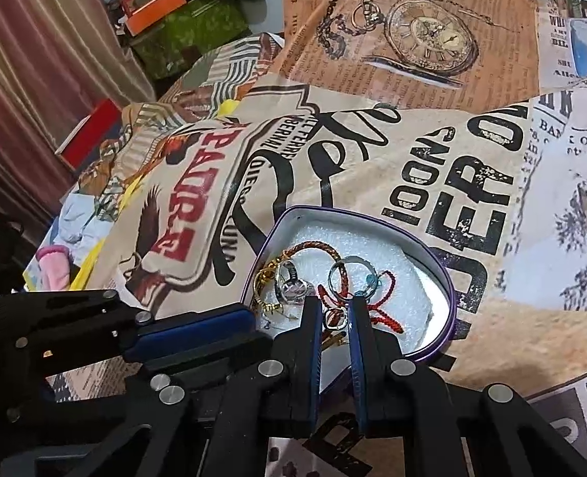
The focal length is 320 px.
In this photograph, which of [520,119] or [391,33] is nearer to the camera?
[520,119]

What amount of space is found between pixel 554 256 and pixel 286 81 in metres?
0.37

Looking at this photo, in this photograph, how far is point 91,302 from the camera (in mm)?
127

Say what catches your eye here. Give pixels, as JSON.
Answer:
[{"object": "ring", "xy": [335, 319]}]

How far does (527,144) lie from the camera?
164 millimetres

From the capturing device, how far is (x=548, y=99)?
0.562ft

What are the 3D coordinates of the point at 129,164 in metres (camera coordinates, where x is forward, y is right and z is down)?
(0.691, -0.410, -0.176)

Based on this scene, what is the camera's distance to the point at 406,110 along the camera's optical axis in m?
0.28

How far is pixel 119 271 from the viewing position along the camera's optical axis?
25.3 centimetres

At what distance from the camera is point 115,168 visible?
2.310 feet

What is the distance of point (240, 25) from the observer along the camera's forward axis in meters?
1.36

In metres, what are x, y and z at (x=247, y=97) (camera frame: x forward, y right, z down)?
(0.395, -0.065, -0.188)

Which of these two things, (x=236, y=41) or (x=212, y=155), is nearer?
(x=212, y=155)

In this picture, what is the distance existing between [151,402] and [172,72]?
65.78 inches

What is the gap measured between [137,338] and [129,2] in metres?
1.65

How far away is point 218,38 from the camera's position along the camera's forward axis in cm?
128.5

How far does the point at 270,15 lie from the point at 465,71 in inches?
55.56
